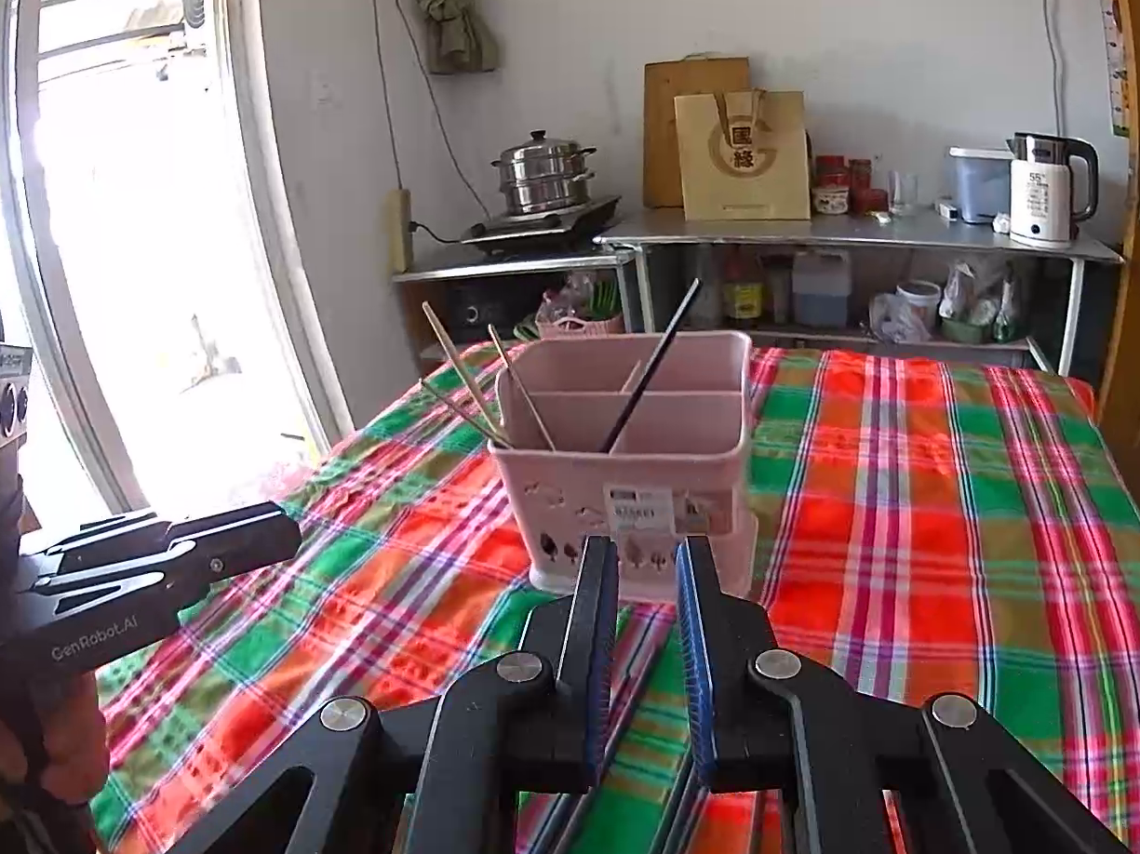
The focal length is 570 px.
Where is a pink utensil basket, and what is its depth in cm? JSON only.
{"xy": [674, 477], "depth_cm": 30.0}
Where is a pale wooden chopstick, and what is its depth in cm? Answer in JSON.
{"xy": [540, 414], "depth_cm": 35.4}
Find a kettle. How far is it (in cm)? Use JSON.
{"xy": [1041, 208], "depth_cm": 90.5}
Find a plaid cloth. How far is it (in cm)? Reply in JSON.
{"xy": [953, 527], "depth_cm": 35.7}
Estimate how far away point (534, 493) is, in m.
0.33
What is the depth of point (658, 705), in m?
0.28
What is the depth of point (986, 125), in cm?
120.6
